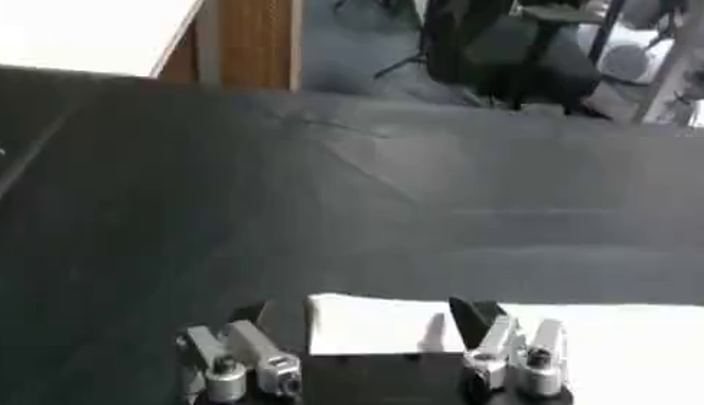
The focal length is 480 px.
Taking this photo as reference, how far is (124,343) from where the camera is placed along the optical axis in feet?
0.687

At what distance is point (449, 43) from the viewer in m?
1.502

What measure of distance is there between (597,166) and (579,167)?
0.057ft

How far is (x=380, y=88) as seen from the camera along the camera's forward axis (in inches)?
91.14

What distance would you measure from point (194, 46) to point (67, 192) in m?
0.737

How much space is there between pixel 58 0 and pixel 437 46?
123.8 cm

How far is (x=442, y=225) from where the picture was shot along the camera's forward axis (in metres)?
0.295

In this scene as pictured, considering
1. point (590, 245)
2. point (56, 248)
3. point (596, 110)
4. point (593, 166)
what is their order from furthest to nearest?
point (596, 110), point (593, 166), point (590, 245), point (56, 248)

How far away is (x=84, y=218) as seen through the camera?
0.864 ft

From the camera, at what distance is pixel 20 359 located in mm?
198

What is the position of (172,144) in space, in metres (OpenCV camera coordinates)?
(-0.125, -0.040, 0.327)

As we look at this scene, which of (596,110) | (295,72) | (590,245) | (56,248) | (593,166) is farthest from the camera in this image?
(596,110)

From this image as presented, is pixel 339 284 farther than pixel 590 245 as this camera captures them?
No

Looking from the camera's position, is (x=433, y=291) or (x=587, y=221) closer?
(x=433, y=291)

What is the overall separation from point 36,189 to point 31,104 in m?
0.105

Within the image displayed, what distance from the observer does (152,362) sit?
20.4 cm

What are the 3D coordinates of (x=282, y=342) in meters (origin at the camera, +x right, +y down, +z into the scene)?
(-0.032, 0.065, 0.220)

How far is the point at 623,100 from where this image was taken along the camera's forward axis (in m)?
2.366

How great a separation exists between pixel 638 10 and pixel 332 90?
1.880 meters

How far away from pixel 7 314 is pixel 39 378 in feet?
0.133

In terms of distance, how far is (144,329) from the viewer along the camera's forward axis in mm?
216

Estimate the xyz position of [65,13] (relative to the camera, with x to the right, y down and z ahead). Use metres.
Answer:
(-0.308, -0.203, 0.500)
